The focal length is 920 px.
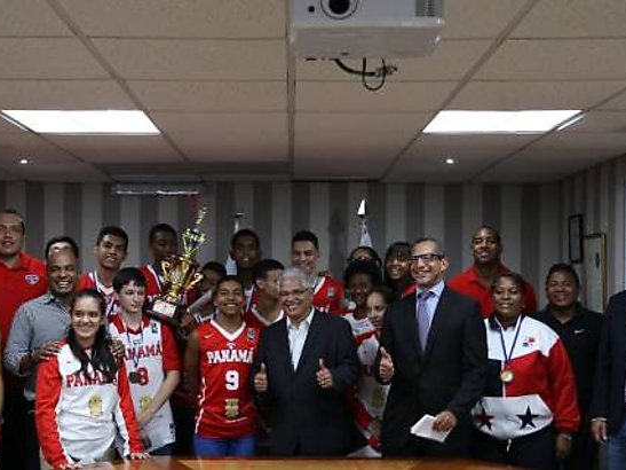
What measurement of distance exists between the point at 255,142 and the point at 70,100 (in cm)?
171

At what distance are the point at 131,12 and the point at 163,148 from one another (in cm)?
323

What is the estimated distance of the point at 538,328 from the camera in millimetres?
4695

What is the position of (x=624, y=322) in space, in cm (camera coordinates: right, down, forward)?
(156, 44, 468)

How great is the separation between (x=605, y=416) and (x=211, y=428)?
6.65 ft

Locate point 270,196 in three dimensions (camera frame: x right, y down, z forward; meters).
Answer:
(-0.39, -0.35, 8.40)

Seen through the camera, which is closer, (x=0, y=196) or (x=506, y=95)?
(x=506, y=95)

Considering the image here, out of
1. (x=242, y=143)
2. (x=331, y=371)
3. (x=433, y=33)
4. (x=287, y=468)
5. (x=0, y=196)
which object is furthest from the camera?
(x=0, y=196)

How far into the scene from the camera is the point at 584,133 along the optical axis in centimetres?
554

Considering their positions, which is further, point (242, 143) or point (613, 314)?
point (242, 143)

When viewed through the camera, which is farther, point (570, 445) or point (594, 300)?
point (594, 300)

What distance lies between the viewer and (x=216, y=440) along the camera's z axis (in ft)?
16.0

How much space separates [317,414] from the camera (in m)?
4.49

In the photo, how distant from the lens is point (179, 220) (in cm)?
833

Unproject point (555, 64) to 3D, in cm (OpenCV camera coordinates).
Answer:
(99, -69, 380)

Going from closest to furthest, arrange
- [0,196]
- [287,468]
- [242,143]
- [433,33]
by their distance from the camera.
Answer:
[433,33] → [287,468] → [242,143] → [0,196]

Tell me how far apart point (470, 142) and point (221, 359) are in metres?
2.25

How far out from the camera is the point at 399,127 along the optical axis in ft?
17.6

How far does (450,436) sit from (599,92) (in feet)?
5.77

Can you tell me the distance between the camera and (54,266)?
4.81m

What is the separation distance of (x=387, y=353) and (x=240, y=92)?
1.42 meters

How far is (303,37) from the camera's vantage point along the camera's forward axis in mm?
2606

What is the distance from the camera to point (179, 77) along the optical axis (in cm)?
398
